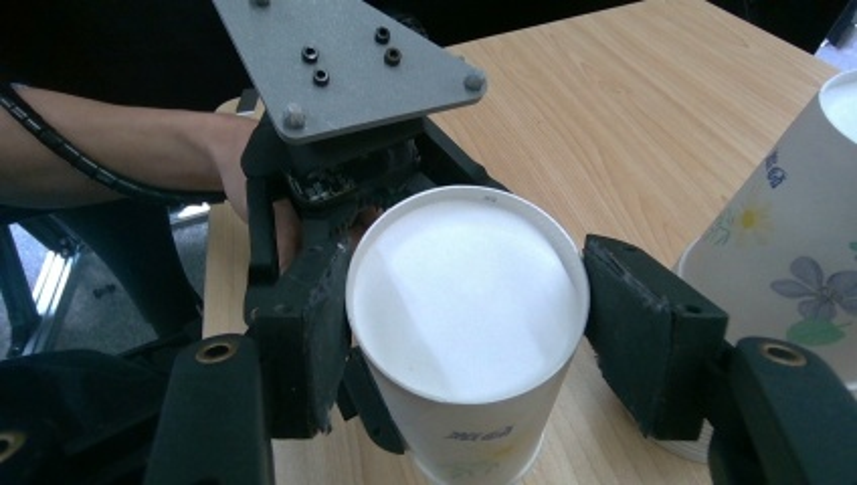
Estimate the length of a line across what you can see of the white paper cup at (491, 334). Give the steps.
Actual size ≈ 4.2 cm
Edges: (354, 334), (581, 334)
Size in the image = 581 - 354 = 227 px
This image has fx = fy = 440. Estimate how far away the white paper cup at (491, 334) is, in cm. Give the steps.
Distance = focal length · actual size / size in the image = 440 · 4.2 / 227 = 8.1 cm
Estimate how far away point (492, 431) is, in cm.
8.3
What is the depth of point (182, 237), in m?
1.283
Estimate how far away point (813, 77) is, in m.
0.411
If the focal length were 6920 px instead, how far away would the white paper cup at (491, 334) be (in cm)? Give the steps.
Distance = focal length · actual size / size in the image = 6920 · 4.2 / 227 = 128.0 cm
